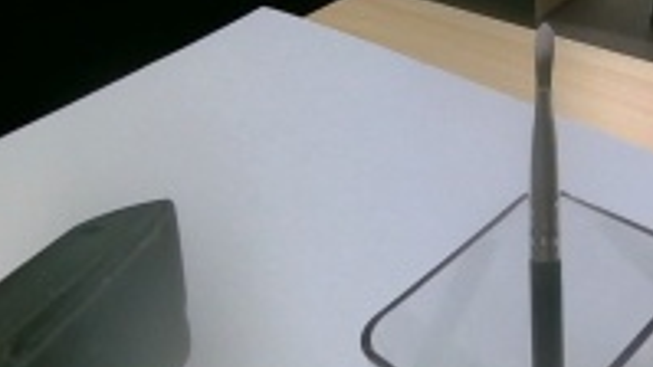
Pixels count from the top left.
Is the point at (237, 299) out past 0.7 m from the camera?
No

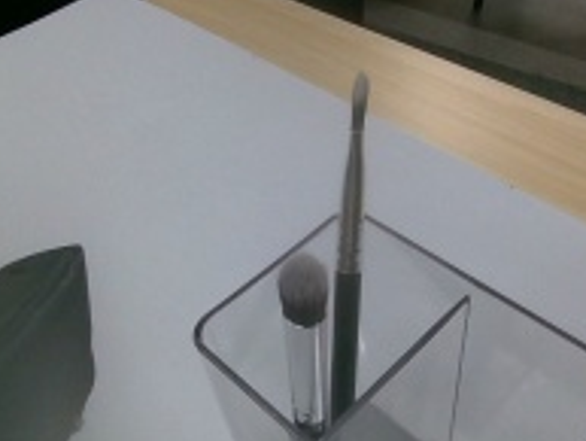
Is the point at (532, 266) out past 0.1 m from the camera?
Yes

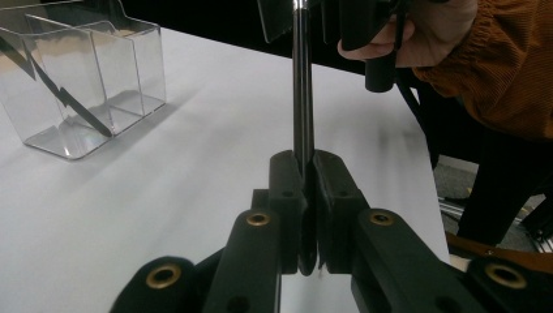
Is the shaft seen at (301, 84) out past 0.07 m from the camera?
Yes

